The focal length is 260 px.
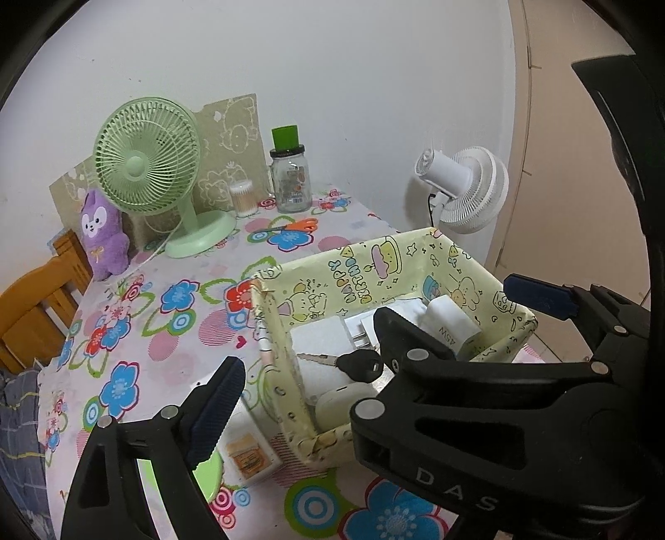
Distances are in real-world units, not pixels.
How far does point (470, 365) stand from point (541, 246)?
1202 millimetres

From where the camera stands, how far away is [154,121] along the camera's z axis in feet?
0.799

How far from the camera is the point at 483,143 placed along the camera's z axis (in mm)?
796

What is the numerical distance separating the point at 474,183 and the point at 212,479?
82.2 cm

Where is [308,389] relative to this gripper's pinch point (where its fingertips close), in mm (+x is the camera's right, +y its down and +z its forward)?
(-22, 47, 68)

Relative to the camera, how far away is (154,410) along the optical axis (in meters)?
0.214

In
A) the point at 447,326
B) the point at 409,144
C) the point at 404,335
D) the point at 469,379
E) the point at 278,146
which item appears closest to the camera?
the point at 469,379

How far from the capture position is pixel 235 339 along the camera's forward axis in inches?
11.39

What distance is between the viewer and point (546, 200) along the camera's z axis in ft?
2.470

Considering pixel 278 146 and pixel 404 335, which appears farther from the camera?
pixel 278 146

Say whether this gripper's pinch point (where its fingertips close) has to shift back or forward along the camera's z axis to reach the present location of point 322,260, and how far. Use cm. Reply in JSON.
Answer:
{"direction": "forward", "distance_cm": 9.8}

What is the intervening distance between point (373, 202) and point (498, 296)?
65.6 cm

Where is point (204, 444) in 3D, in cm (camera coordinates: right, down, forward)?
(-4.6, 5.4, 6.9)

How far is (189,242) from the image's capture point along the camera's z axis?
0.445 metres

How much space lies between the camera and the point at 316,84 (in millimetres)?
485

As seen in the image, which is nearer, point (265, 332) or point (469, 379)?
point (469, 379)

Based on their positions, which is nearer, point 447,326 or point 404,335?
point 404,335

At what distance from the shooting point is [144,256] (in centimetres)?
47.1

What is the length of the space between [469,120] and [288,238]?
84.6 cm

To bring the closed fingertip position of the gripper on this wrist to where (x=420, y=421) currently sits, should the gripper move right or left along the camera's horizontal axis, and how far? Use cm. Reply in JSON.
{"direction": "right", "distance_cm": 2.2}

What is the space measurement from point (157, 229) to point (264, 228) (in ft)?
1.041

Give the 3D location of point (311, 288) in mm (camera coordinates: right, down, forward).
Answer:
(-22, -2, 240)

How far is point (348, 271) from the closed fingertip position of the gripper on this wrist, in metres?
0.125

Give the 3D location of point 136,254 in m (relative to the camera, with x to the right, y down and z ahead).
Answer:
(-0.491, -0.090, 0.490)

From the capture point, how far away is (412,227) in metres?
0.919

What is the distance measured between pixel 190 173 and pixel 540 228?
1.242 meters

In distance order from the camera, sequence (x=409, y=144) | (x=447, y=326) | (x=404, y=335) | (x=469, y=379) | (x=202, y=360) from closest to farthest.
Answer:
(x=469, y=379)
(x=404, y=335)
(x=447, y=326)
(x=202, y=360)
(x=409, y=144)
